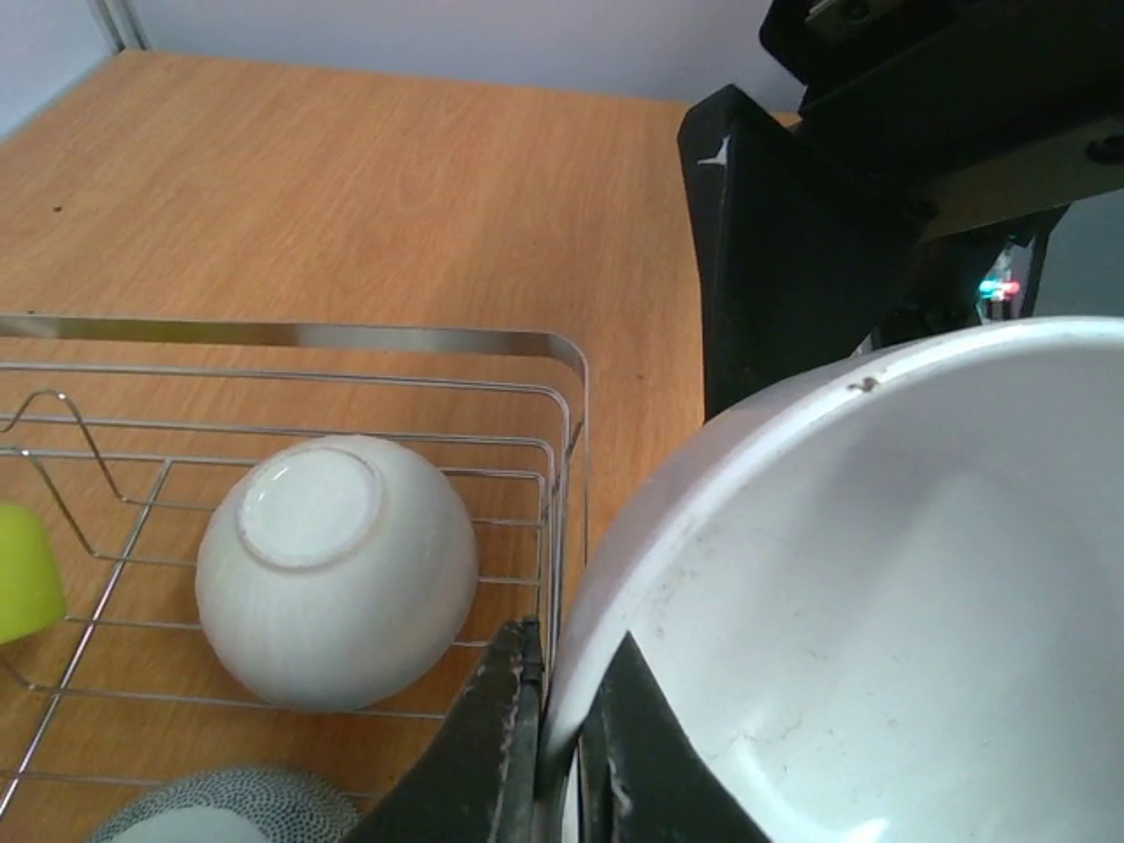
Am I right that the white bowl at pixel (338,571) is wider than 8 centimetres?
Answer:
Yes.
which one closer to camera, the dish rack or the white bowl at pixel (338,571)?
Answer:
white bowl
